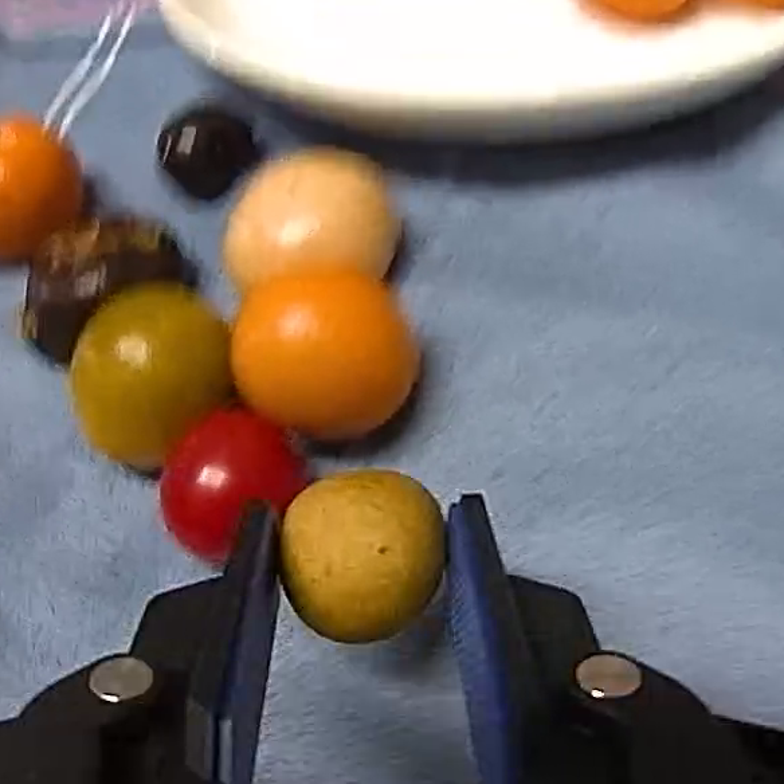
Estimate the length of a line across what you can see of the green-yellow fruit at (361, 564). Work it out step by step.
True size ≈ 2.5 cm
Opposite edges: (361, 471), (361, 642)
Apparent size = 642 - 471 = 171 px
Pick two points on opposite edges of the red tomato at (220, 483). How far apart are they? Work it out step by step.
True size ≈ 3.1 cm
Opposite edges: (168, 528), (282, 430)
Apparent size = √((282 - 168)² + (528 - 430)²) = 150 px
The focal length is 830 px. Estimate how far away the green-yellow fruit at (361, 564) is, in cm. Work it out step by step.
Distance from the camera = focal length · true size / apparent size = 830 · 2.5 / 171 = 12.1 cm
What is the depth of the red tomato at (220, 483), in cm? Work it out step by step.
Distance from the camera = focal length · true size / apparent size = 830 · 3.1 / 150 = 17.2 cm
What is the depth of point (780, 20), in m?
0.233
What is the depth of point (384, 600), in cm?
11.1
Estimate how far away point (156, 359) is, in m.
0.176
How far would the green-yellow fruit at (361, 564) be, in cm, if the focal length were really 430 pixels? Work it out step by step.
Distance from the camera = focal length · true size / apparent size = 430 · 2.5 / 171 = 6.3 cm
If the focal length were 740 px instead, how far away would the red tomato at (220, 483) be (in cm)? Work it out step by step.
Distance from the camera = focal length · true size / apparent size = 740 · 3.1 / 150 = 15.3 cm
